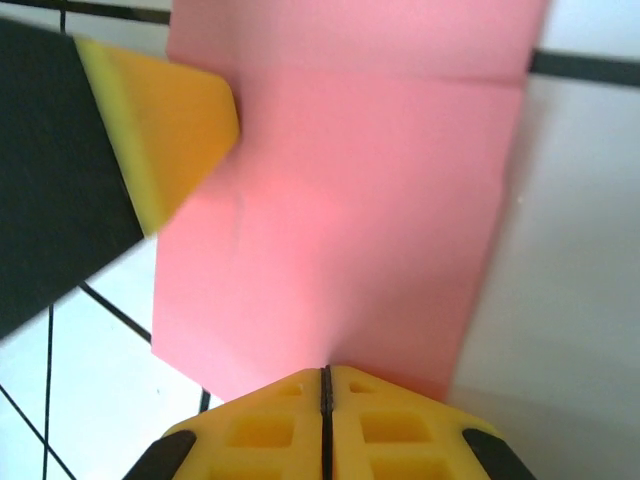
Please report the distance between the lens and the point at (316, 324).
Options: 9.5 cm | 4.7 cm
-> 9.5 cm
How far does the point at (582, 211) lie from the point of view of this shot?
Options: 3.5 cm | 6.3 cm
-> 6.3 cm
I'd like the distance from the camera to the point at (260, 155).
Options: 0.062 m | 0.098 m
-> 0.098 m
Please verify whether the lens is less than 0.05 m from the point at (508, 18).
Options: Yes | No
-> No
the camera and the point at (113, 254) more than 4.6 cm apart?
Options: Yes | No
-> Yes
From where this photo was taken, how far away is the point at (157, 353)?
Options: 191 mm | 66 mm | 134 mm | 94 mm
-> 134 mm
